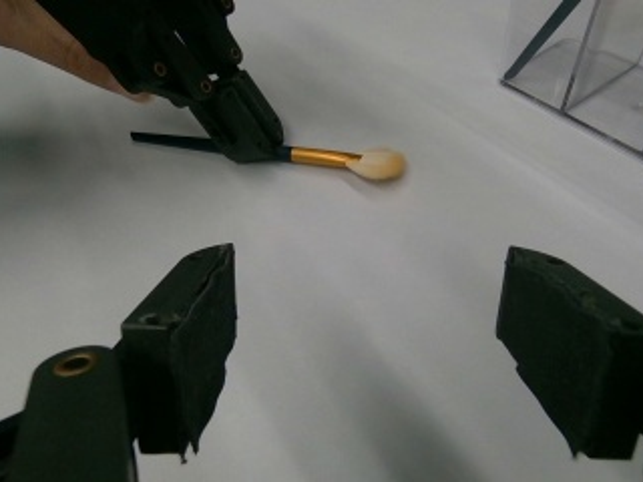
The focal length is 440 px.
[request] Farther one, point [256, 418] or the brush @ [342, 159]?
[reply] the brush @ [342, 159]
[request] Farther one, point [420, 452] or point [571, 432]?
[reply] point [420, 452]
[request] Farther one, point [230, 330] or point [316, 312]?
[reply] point [316, 312]
[request] Work out how far point [13, 386] is from the camera's viewpoint. Use millimeters.
[reply] 173 millimeters
[request] For this image, determine the depth of point [304, 278]. Use millimeters.
[reply] 179 millimeters
